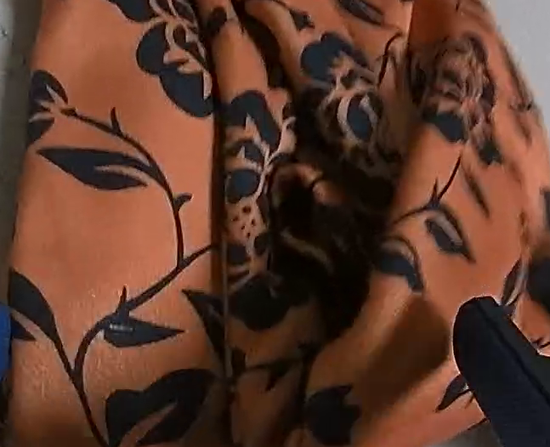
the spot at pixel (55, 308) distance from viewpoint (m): 0.11
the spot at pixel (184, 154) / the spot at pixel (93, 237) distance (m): 0.04
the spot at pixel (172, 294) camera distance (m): 0.13
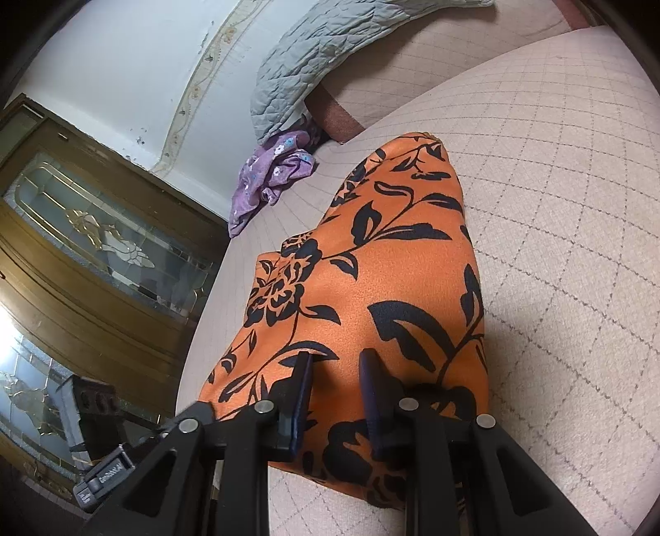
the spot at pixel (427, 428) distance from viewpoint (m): 0.06
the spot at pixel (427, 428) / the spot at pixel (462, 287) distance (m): 0.08
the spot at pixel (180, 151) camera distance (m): 0.94
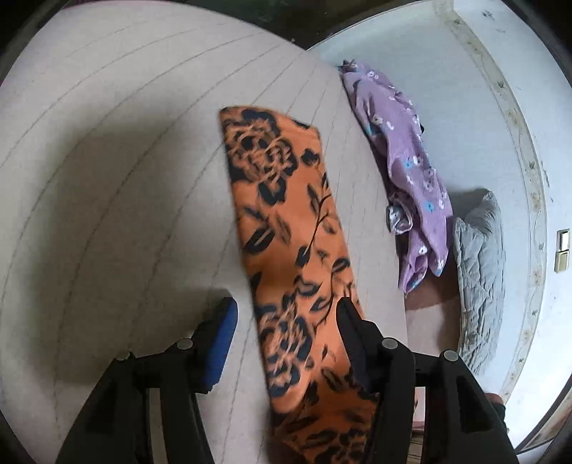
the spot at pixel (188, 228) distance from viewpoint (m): 0.10
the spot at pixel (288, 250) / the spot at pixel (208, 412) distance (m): 0.11
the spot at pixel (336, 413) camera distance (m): 0.12
